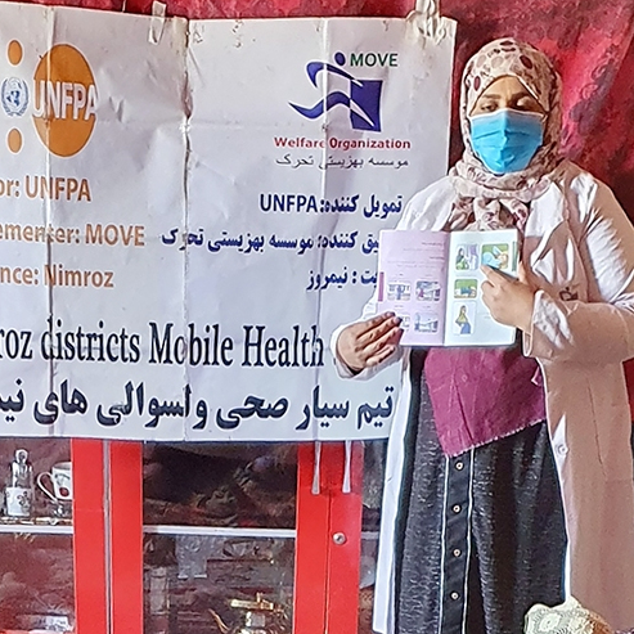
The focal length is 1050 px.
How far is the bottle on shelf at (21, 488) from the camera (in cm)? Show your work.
Endpoints: (20, 448), (20, 519)
Physical span ≈ 15.4 cm
Span in pixels = 519 - 448 = 71 px
Depth = focal length × physical span / span in pixels = 1050 × 15.4 / 71 = 227.7 cm
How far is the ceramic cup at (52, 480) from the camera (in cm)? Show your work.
Endpoints: (60, 461), (60, 504)
Physical span ≈ 9.1 cm
Span in pixels = 504 - 461 = 43 px
Depth = focal length × physical span / span in pixels = 1050 × 9.1 / 43 = 222.2 cm
